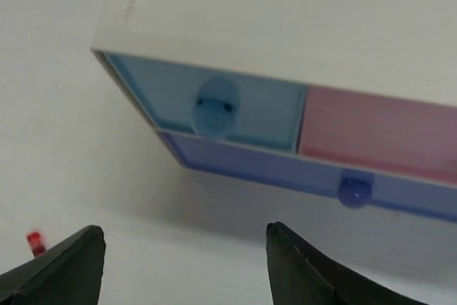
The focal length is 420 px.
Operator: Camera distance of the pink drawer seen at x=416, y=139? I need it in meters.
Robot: 0.154 meters
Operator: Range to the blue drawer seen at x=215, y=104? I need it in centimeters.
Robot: 17.0 centimeters
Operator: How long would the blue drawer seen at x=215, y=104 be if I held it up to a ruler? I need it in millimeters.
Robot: 71 millimeters
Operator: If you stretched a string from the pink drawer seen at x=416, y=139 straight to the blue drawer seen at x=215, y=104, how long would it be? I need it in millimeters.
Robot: 77 millimeters
